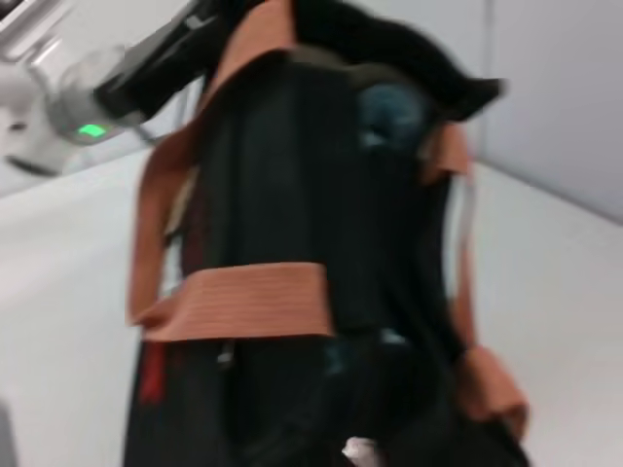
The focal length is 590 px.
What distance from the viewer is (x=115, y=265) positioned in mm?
665

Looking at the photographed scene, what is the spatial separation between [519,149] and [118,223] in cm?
50.0

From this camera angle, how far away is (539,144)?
26.65 inches

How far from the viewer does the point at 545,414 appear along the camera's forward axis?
427 millimetres

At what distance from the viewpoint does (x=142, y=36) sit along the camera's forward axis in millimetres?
864

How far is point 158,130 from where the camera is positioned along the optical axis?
0.934 m

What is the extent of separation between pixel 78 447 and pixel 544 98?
0.563 metres

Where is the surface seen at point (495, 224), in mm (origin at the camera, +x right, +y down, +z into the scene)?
(190, -11, 634)

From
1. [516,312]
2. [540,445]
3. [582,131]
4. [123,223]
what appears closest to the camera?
[540,445]

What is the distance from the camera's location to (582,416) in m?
0.422

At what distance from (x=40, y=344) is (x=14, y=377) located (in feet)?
0.133

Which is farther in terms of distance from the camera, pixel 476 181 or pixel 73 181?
pixel 73 181

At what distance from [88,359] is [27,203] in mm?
378

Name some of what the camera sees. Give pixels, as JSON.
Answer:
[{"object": "black food bag", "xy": [281, 194]}]

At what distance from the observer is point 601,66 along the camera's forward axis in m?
0.572

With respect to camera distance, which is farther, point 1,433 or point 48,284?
point 48,284

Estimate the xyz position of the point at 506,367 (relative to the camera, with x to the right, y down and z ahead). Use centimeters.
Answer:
(14.9, 10.5, 46.8)

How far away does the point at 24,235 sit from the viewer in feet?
2.449
